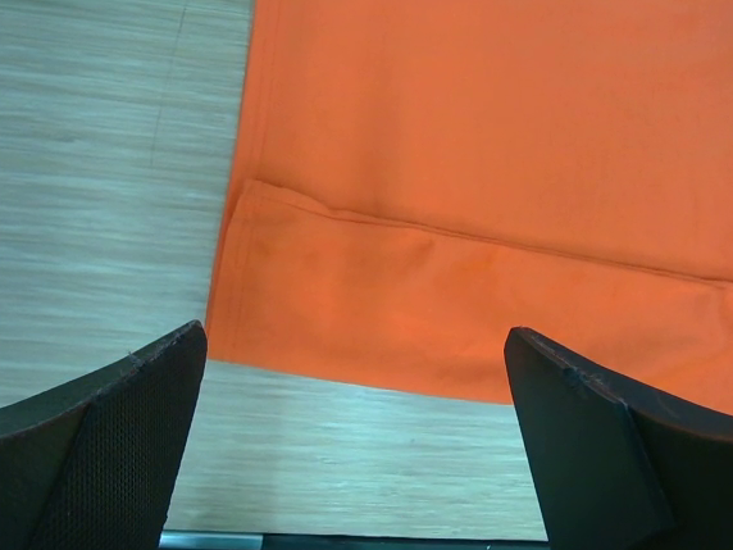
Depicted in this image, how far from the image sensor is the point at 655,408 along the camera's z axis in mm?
85

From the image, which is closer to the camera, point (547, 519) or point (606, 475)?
point (606, 475)

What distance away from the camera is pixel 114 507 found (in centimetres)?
9.4

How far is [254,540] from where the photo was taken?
329 millimetres

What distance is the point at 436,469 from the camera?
340 millimetres

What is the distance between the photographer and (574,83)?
339 millimetres

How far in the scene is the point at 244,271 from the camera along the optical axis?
319 mm

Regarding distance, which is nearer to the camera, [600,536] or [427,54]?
[600,536]

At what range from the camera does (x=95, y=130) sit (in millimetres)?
311

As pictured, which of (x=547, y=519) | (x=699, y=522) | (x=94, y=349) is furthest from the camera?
(x=94, y=349)

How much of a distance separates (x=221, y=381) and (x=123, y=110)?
180mm

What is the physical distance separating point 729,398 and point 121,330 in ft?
1.39

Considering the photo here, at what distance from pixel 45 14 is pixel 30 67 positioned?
3.3cm

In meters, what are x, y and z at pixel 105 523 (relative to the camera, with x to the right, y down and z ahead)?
(-0.047, 0.045, 0.091)

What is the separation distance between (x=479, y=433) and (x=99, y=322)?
25.9 centimetres

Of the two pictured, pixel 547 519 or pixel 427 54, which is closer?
pixel 547 519

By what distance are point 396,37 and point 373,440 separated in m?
0.27

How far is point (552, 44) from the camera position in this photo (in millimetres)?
337

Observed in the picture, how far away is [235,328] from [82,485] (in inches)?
9.47

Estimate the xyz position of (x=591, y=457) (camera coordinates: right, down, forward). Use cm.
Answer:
(4.3, 3.5, 9.6)

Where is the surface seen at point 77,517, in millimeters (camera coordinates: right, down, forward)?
(-47, 40, 82)

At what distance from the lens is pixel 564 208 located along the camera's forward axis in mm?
342

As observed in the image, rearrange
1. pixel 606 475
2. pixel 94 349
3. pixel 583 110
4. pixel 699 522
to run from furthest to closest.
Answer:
pixel 583 110
pixel 94 349
pixel 606 475
pixel 699 522
